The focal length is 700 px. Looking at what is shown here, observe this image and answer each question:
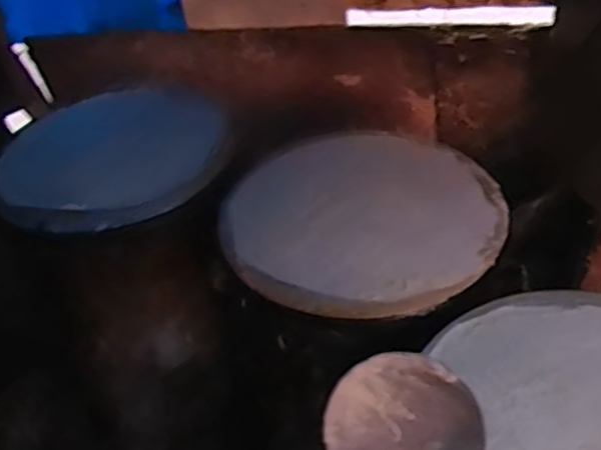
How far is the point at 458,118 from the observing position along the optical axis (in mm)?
1256

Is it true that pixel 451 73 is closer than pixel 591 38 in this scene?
No

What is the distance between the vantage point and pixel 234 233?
934mm

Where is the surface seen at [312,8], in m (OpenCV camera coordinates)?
(0.020, -0.383, 1.236)

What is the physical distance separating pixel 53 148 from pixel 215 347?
1.368 feet

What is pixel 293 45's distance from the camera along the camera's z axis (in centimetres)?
129.0

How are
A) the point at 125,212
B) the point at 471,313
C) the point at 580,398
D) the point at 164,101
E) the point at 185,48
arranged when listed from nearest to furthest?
the point at 580,398 → the point at 471,313 → the point at 125,212 → the point at 164,101 → the point at 185,48

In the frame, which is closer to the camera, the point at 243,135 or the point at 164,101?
the point at 243,135

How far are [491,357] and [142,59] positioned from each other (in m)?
0.986

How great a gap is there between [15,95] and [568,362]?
1.222m

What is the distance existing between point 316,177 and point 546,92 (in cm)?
43.8

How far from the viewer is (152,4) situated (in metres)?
1.288

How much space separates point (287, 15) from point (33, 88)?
59.2 centimetres

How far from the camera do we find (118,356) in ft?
3.812

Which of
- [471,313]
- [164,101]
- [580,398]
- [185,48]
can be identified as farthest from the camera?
[185,48]

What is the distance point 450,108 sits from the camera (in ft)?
4.113

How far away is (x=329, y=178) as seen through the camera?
3.282 feet

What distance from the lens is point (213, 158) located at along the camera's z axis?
3.347ft

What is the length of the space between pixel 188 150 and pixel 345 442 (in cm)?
67.1

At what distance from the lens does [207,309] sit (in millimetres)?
1140

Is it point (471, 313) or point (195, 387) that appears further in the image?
point (195, 387)

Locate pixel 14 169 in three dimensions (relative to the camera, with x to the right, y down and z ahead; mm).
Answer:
(-439, -85, 1084)

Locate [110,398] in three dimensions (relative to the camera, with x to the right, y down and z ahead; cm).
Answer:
(-32.3, 29.6, 120.0)
